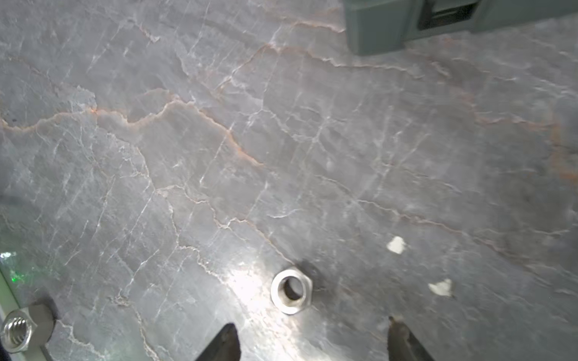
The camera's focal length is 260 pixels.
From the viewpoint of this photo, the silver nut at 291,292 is 14.4 cm away.
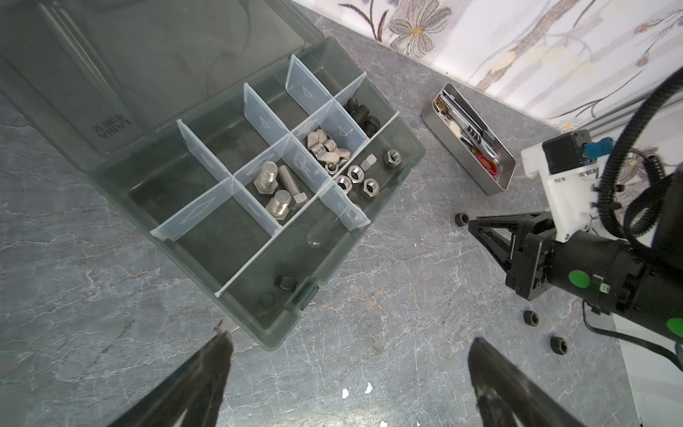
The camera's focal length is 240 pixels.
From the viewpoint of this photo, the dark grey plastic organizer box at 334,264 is 25.0 cm away.
